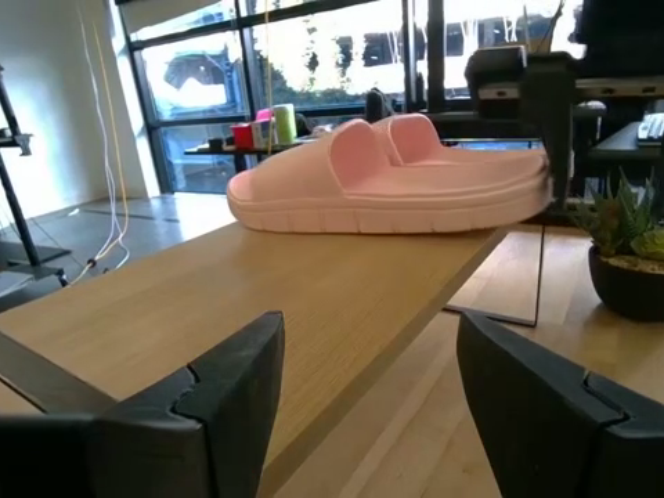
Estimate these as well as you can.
From the lens, the shelf at pixel (x=303, y=282) is about 24 cm away.
Pixel (x=500, y=172) has a depth from the camera of 29 cm.
The z-distance from the camera to pixel (x=192, y=50) is 441 cm.
The distance between the camera and pixel (x=538, y=462) comes out to 7 cm.
